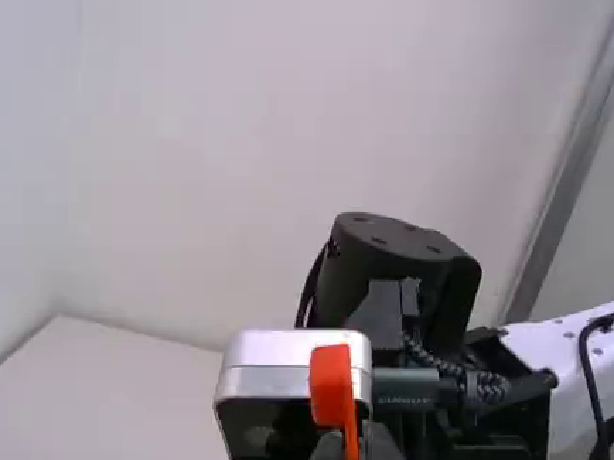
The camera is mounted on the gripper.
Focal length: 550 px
Pixel (85,286) and pixel (466,44): which is further from the camera?
pixel (85,286)
Tell me the distance from the camera to pixel (180,446).
about 75.8 cm
Give me the depth of pixel (9,217).
about 80.6 cm
What is the distance between pixel (466,44) and pixel (78,263), measured point to point?
about 73.9 cm
